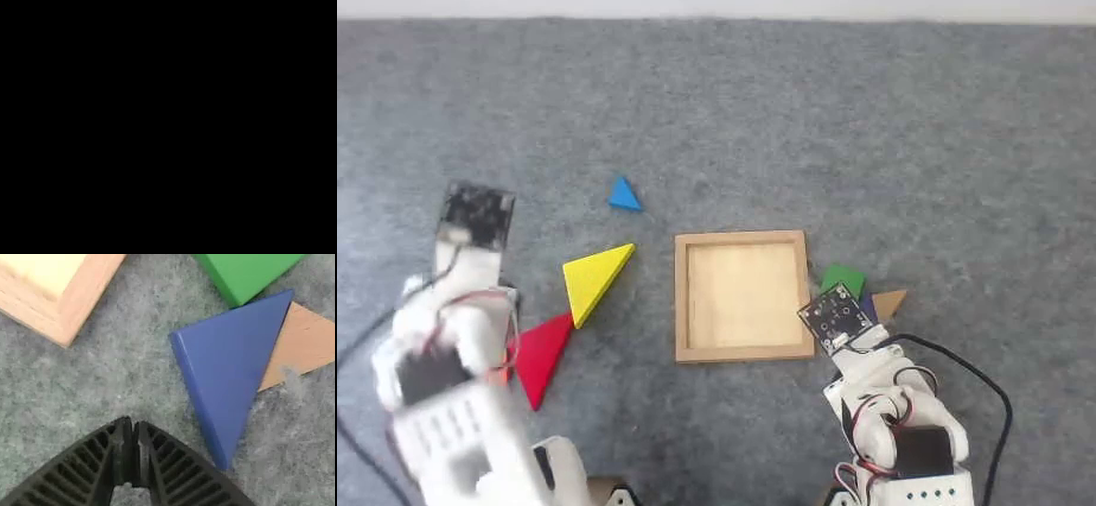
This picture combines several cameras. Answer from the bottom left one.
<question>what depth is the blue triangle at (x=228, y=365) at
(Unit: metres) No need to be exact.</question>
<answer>Roughly 0.14 m.</answer>
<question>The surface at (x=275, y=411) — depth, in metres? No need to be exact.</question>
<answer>Roughly 0.15 m.</answer>
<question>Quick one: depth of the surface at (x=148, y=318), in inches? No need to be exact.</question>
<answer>Roughly 6 in.</answer>
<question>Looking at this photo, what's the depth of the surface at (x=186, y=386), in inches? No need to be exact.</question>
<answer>Roughly 6 in.</answer>
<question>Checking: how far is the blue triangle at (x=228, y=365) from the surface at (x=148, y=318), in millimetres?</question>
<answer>Roughly 31 mm.</answer>
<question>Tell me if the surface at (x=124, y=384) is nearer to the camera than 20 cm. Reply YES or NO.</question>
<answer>YES.</answer>
